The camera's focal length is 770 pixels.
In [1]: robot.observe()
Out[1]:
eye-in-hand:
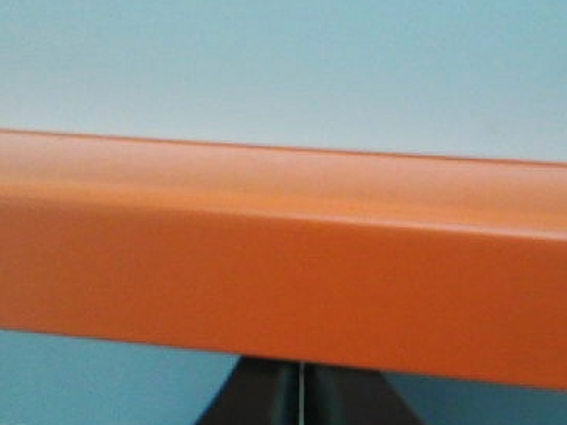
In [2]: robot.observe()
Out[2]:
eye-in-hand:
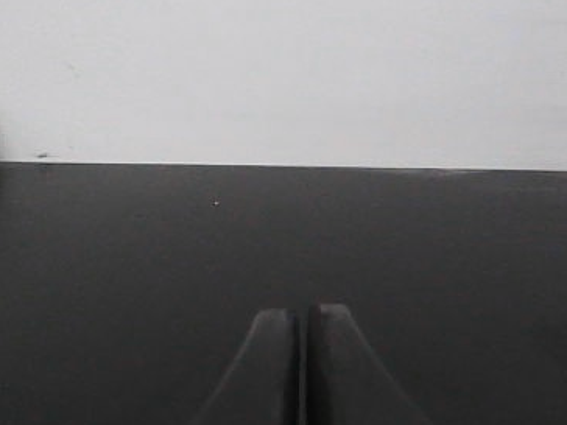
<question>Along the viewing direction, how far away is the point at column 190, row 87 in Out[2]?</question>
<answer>860 mm</answer>
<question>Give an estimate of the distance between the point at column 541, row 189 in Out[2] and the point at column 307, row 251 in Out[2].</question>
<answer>296 mm</answer>
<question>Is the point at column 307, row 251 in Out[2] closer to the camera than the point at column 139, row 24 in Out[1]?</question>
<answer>no</answer>
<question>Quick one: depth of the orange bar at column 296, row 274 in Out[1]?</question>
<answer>94 mm</answer>
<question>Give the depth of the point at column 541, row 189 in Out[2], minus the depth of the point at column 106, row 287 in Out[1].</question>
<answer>706 mm</answer>
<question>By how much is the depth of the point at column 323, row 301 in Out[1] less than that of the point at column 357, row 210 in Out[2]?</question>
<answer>649 mm</answer>
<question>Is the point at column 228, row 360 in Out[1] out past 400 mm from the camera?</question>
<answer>no</answer>
